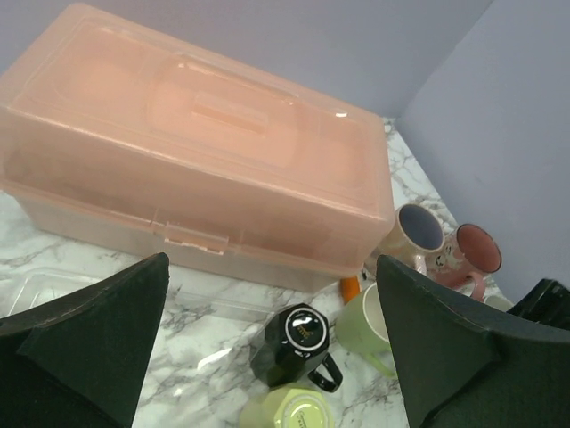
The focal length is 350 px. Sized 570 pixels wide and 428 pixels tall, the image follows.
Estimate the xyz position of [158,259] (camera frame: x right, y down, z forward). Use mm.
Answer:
(-51, 17, 138)

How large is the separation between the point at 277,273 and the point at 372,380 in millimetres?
212

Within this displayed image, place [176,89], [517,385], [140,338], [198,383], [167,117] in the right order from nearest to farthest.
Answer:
[517,385] < [140,338] < [167,117] < [176,89] < [198,383]

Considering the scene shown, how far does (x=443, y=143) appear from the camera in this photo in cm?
79.4

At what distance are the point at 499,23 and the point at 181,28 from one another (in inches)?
23.01

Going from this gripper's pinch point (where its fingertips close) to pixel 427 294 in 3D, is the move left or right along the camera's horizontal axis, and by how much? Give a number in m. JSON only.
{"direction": "right", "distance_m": 0.046}

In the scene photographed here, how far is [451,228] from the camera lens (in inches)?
29.04

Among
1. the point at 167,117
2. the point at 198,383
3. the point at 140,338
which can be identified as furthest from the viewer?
the point at 198,383

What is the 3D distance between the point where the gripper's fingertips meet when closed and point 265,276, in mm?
342

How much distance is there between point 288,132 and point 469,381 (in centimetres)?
34.8

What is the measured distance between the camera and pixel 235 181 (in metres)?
0.337

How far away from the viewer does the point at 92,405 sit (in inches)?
3.59

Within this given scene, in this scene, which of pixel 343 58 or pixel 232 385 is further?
pixel 343 58

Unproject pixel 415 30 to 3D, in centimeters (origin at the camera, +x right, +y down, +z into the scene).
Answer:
(24.2, -35.6, 65.7)

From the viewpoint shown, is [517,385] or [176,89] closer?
[517,385]

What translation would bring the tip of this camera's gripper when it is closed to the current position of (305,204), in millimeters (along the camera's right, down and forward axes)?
(24, -33, 208)

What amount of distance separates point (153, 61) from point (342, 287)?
40.4 cm

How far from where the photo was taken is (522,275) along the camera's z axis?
68.4cm

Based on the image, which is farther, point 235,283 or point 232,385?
point 235,283

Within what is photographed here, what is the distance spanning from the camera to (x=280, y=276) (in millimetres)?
479

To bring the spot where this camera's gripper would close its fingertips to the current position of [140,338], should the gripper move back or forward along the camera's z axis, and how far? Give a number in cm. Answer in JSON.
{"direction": "back", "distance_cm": 2.9}

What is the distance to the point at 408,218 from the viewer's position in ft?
1.767

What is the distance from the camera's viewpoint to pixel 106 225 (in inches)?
15.66

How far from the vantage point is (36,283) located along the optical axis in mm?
413

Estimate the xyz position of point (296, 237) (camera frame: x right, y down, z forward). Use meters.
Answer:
(0.009, 0.022, 0.393)

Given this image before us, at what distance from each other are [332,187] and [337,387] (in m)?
0.243

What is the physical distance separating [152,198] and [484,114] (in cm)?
66.9
